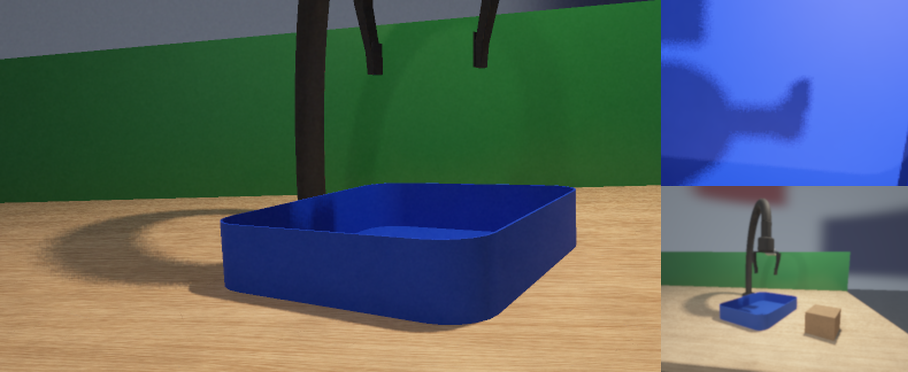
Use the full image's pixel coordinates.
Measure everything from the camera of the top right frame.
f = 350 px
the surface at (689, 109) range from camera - 297mm
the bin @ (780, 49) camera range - 278mm
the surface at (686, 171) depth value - 316mm
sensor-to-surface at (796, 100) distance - 292mm
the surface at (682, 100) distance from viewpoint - 294mm
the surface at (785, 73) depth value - 285mm
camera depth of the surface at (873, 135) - 302mm
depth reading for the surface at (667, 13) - 271mm
